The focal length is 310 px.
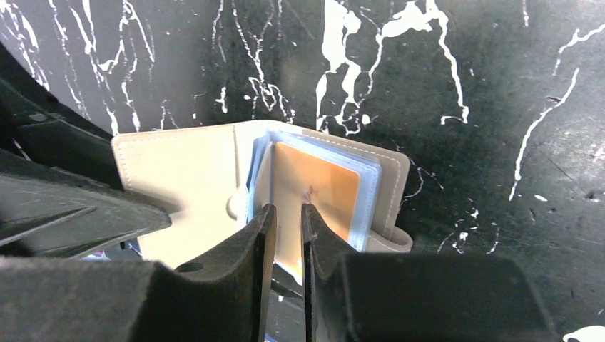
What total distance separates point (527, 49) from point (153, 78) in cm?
21.3

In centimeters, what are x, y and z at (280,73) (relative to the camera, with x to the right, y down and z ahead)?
(-1.2, -5.3, 16.2)

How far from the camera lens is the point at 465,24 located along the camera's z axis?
11.4 centimetres

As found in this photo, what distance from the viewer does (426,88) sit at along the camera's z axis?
130 mm

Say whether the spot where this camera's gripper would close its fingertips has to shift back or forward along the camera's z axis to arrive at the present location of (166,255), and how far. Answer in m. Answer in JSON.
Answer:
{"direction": "forward", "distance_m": 0.034}

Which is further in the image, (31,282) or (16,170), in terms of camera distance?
(16,170)

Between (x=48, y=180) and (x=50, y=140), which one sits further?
(x=50, y=140)

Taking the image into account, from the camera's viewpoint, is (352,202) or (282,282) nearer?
(352,202)

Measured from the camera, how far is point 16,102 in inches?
6.08

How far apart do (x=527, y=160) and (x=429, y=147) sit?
0.037 metres

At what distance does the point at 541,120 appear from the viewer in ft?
0.375

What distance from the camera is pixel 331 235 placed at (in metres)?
0.100

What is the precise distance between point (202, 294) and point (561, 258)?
0.151 m

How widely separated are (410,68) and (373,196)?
60 mm

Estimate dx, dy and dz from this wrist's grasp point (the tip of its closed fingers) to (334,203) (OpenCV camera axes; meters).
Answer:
(0.024, -0.003, 0.010)

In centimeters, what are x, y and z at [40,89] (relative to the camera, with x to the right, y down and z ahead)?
(-14.4, -4.6, 16.7)

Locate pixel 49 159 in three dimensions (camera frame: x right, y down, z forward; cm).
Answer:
(-14.2, -0.8, 17.2)

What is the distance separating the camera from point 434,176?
0.143 m

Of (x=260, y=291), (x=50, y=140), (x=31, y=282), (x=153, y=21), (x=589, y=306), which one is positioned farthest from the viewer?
(x=153, y=21)

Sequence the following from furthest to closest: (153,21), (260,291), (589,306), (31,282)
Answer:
(153,21)
(589,306)
(260,291)
(31,282)

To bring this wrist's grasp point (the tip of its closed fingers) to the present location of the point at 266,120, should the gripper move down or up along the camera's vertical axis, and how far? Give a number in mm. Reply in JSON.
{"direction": "up", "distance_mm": 48}

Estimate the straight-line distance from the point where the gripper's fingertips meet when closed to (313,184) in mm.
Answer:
23

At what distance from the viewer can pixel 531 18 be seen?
0.104m

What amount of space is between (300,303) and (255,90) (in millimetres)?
164

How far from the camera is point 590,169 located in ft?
0.370

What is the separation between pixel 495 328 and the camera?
29 mm

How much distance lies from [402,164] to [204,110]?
0.130 metres
